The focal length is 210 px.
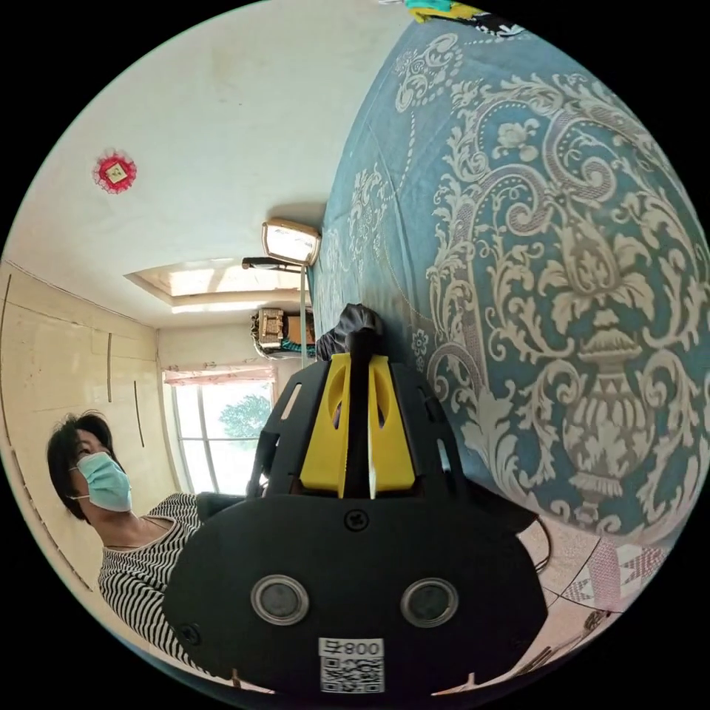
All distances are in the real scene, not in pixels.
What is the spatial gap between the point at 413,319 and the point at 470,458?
246 mm

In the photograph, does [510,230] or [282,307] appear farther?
[282,307]

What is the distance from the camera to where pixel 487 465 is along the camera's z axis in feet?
0.654

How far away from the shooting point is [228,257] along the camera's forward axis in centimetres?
160.6

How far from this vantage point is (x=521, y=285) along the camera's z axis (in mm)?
159

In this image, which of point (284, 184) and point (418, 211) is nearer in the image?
point (418, 211)

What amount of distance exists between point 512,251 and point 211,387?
4973mm

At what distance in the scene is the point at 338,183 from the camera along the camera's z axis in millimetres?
811

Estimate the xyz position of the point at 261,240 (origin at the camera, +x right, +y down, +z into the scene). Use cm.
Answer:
(-78.9, -98.9, 143.0)

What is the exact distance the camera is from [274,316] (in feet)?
10.335

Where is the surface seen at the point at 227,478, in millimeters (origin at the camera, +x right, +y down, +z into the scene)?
(-3104, 2790, 3909)

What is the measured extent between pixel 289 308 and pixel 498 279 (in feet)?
11.436

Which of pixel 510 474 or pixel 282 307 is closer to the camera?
pixel 510 474

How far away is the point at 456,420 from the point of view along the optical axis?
258mm

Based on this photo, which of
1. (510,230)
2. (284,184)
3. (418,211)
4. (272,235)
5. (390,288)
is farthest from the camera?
(272,235)

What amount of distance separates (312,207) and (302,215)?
10.4cm

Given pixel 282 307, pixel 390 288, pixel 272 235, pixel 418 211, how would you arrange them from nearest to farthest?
pixel 418 211 < pixel 390 288 < pixel 272 235 < pixel 282 307

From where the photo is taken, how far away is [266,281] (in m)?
2.448

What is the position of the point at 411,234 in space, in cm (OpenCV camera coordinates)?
(10.1, -23.7, 33.7)

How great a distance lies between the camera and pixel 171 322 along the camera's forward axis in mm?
3080

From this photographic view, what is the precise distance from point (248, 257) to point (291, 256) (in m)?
0.503

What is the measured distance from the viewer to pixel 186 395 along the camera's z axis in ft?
11.969

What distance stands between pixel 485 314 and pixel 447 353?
0.084 meters
